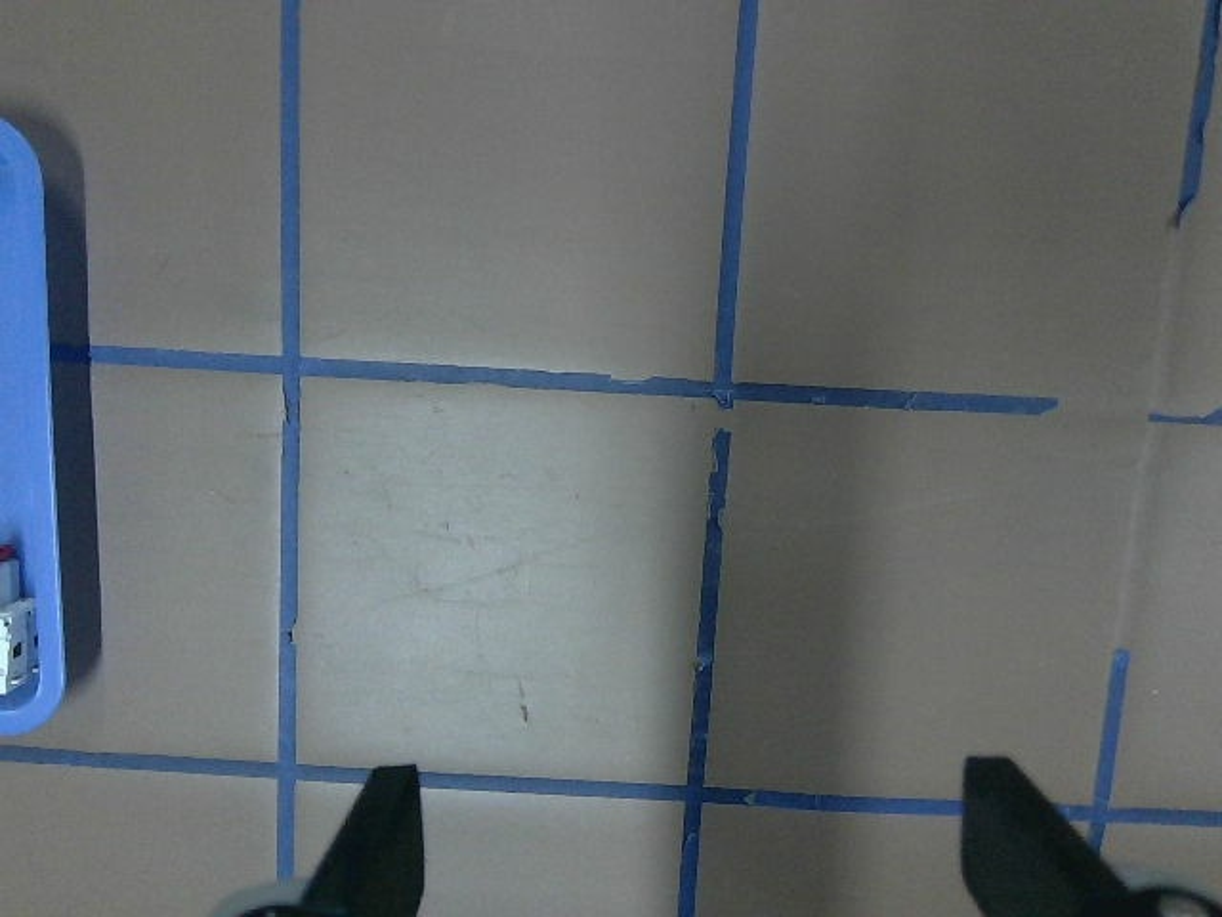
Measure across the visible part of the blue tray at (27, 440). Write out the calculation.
True span ≈ 30.5 cm
Edge pixels: (32, 153), (32, 728)
Apparent span = 728 - 153 = 575 px
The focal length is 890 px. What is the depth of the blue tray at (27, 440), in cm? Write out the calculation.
Distance = focal length · true span / apparent span = 890 · 30.5 / 575 = 47.2 cm
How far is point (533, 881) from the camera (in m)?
0.531
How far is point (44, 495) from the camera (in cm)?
48.0
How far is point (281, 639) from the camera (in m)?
0.510
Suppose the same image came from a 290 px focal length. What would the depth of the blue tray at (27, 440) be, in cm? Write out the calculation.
Distance = focal length · true span / apparent span = 290 · 30.5 / 575 = 15.4 cm
